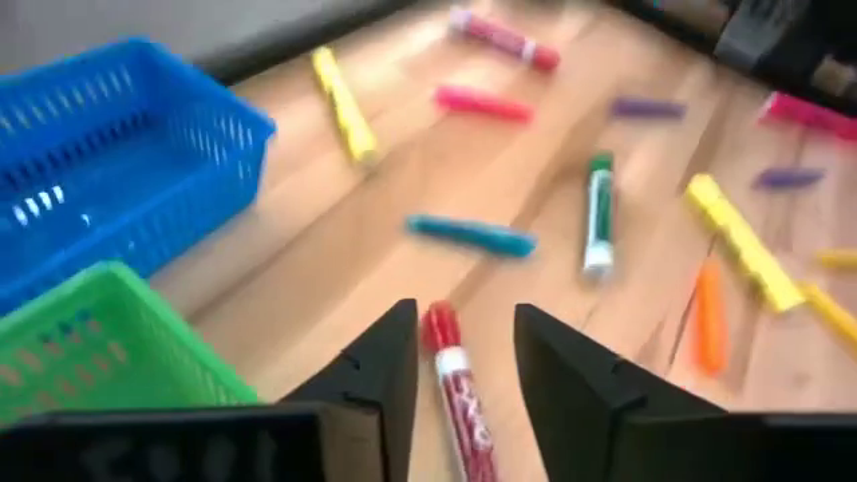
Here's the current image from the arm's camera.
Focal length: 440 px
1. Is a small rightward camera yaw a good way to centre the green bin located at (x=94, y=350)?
no
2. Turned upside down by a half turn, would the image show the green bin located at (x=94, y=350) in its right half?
yes
